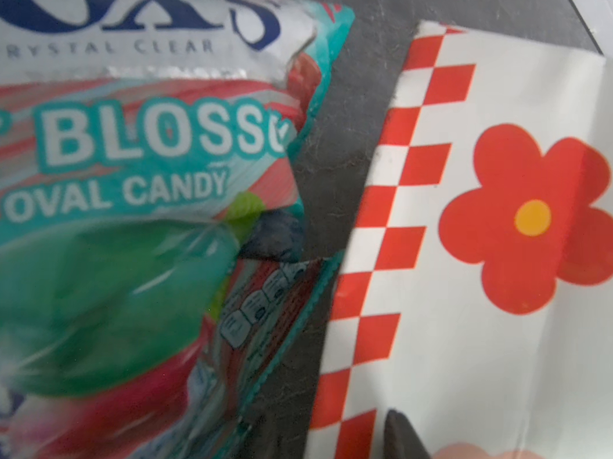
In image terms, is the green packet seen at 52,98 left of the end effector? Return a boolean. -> true
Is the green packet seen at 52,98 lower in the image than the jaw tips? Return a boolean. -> false
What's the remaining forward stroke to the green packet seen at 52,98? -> approx. 0.8 centimetres
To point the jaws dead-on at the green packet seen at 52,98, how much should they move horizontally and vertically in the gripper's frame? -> left 5.0 centimetres and up 7.3 centimetres
